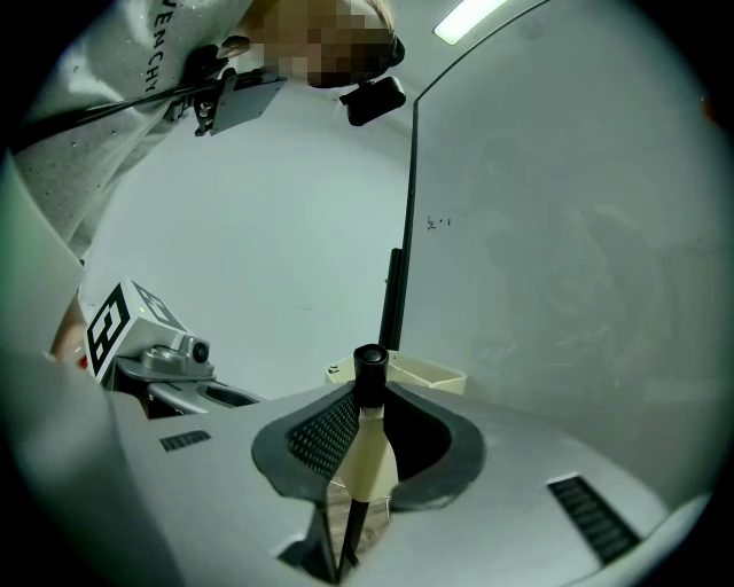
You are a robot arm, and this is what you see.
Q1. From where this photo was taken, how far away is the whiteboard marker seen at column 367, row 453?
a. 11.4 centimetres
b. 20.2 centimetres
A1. a. 11.4 centimetres

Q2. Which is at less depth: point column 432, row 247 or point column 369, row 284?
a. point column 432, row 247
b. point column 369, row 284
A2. a. point column 432, row 247

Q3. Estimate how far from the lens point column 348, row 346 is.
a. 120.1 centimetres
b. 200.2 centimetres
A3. a. 120.1 centimetres

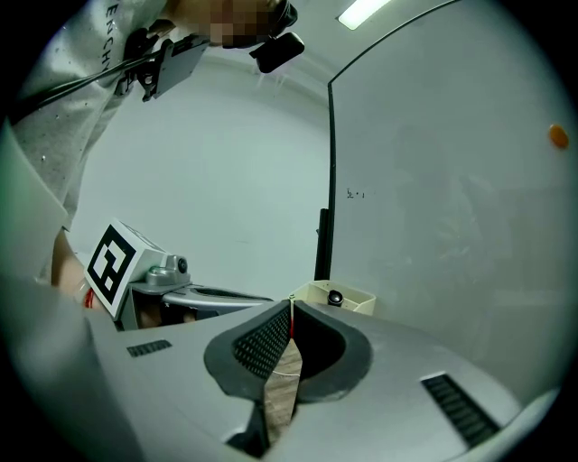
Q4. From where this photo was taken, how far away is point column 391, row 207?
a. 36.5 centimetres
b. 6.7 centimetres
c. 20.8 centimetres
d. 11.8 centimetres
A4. c. 20.8 centimetres

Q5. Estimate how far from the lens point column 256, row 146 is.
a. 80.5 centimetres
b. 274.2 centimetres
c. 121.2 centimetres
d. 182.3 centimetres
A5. c. 121.2 centimetres

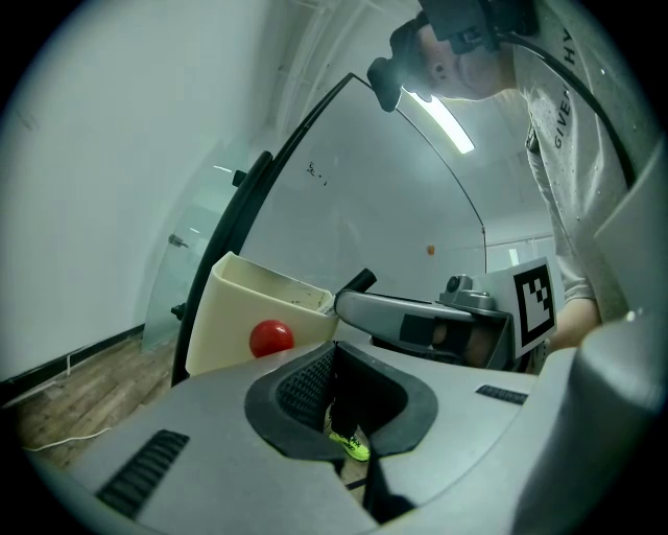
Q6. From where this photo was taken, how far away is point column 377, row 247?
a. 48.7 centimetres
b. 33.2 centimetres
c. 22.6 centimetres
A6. b. 33.2 centimetres

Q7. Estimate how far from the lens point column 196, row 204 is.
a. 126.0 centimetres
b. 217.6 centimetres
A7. a. 126.0 centimetres

